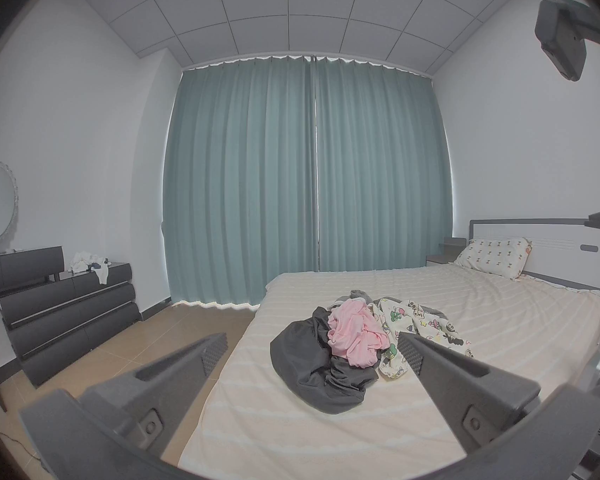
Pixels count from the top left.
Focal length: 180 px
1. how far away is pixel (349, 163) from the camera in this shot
approximately 1.72 metres
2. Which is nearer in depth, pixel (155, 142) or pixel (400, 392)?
pixel (400, 392)
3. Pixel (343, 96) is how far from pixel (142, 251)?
approximately 2.61 metres
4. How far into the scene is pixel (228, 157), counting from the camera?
approximately 1.70 metres
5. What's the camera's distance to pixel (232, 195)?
approximately 1.73 metres
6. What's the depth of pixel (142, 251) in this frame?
approximately 1.45 metres
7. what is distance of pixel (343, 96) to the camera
approximately 1.67 metres
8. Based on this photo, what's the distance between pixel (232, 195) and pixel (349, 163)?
approximately 1.21 metres
